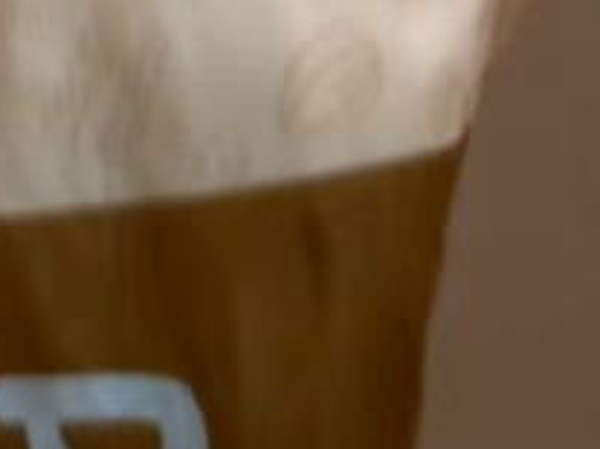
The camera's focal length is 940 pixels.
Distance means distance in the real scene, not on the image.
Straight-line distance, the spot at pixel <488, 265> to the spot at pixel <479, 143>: 4.8 cm.
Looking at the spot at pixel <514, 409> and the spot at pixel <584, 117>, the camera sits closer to the spot at pixel <584, 117>.
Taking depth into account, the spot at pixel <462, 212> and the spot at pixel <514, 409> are 9.1 cm apart.
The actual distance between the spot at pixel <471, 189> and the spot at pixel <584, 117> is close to 4.3 cm.
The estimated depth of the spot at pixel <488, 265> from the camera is 34.4 cm.
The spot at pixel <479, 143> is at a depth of 31.9 cm.
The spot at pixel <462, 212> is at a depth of 33.2 cm.
